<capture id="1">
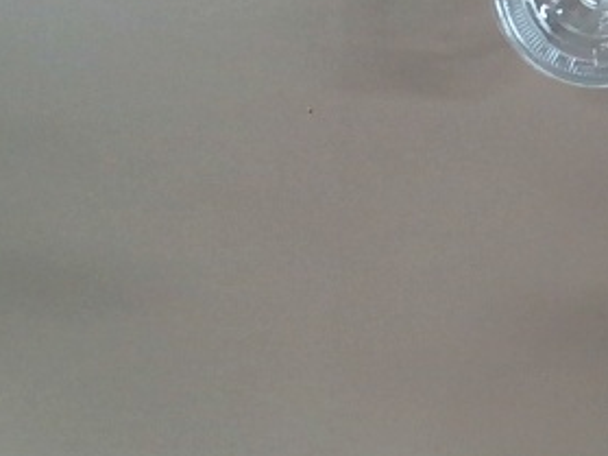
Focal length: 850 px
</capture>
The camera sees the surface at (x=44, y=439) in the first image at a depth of 0.649 m.
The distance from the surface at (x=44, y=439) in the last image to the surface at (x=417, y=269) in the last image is 0.300 m.
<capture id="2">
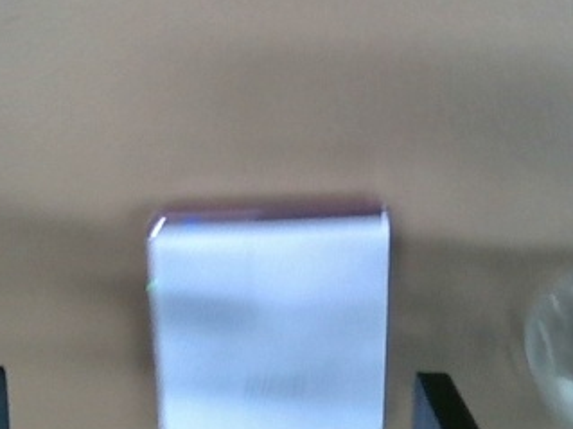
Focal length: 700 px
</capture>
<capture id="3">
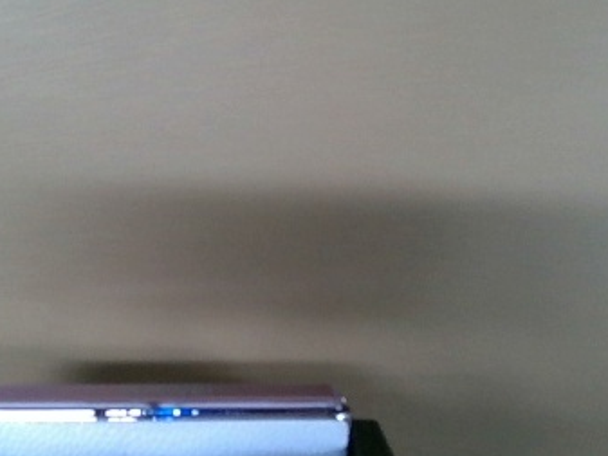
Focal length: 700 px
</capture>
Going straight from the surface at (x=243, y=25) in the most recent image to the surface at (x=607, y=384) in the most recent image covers 0.132 m.
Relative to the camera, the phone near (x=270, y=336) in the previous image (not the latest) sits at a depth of 0.231 m.
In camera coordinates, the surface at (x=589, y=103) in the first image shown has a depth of 0.511 m.
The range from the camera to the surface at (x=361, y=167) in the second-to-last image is 0.227 m.
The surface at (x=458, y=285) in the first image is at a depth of 0.561 m.
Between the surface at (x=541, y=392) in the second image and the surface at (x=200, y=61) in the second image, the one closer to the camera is the surface at (x=200, y=61) in the second image.
